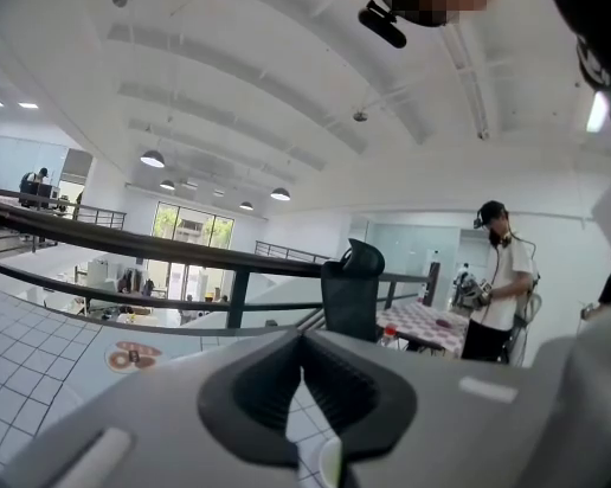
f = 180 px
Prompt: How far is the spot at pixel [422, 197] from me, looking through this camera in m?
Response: 2.92 metres

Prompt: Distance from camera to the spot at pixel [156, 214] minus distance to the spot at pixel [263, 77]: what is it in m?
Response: 2.23 metres

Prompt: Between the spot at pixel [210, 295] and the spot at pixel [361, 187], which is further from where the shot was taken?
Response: the spot at pixel [210, 295]

